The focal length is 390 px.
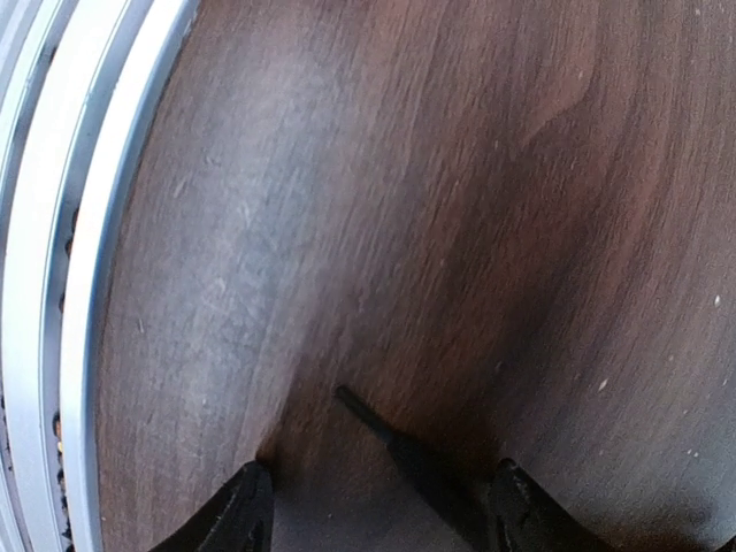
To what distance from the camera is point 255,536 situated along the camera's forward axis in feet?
0.262

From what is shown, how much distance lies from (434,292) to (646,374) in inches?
2.78

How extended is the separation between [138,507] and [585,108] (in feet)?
0.586

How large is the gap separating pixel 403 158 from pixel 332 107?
0.063ft

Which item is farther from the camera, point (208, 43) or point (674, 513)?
point (674, 513)

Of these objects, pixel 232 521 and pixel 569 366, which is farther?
pixel 569 366

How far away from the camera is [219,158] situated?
82mm

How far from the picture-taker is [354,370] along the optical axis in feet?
0.296

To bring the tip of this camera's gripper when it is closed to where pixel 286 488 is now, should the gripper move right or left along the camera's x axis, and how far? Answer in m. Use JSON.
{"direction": "left", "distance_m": 0.026}

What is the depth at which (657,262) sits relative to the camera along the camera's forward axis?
0.087 m

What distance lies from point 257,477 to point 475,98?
105 mm

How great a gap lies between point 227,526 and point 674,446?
0.449 ft

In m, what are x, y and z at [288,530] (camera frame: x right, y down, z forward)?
(-0.026, 0.078, 0.099)

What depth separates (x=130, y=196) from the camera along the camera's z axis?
0.083 meters

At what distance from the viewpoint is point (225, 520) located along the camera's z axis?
65 mm

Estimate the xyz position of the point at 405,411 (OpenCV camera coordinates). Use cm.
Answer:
(0.8, 3.4, 9.2)

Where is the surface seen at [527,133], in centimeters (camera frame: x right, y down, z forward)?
(3.6, -3.2, 8.2)

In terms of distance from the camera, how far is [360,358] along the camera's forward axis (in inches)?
3.53

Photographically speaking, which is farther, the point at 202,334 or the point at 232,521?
the point at 202,334

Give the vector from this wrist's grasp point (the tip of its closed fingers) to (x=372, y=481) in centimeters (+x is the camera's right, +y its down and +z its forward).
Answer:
(-0.2, 0.2, 0.3)

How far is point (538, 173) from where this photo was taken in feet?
0.273

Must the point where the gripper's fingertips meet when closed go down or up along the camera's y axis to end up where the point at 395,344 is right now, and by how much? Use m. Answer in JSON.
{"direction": "up", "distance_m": 0.038}

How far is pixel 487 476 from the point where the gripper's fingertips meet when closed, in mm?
30

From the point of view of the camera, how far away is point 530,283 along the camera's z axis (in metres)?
0.087

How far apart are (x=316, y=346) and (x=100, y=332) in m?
0.062
